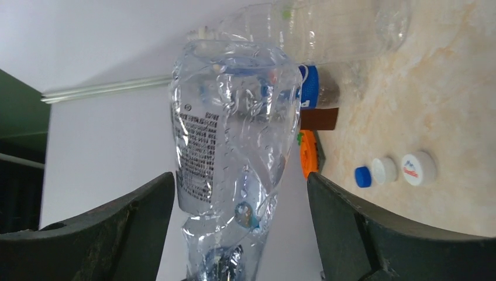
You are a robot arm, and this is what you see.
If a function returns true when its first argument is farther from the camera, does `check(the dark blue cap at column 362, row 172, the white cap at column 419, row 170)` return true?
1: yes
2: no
1
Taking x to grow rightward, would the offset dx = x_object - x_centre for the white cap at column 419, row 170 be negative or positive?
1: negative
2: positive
2
